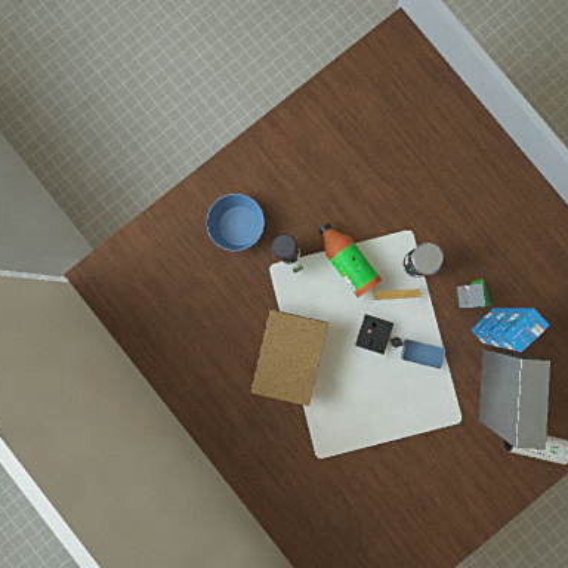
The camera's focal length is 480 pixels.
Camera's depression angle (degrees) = 85
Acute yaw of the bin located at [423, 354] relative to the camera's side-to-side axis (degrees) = 14
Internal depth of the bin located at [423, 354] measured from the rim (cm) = 2
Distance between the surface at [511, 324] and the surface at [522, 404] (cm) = 15
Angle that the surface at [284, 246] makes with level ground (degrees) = 0
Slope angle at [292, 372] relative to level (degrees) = 0
